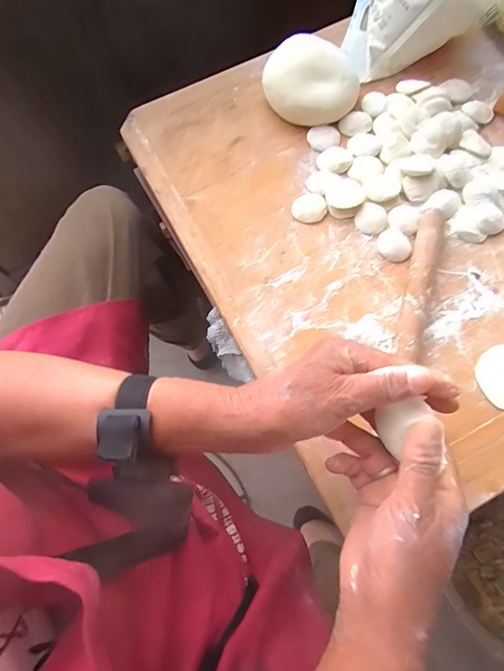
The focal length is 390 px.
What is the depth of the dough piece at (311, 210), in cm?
46.2
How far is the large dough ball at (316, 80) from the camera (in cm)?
50.0
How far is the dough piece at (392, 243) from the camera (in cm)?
44.1
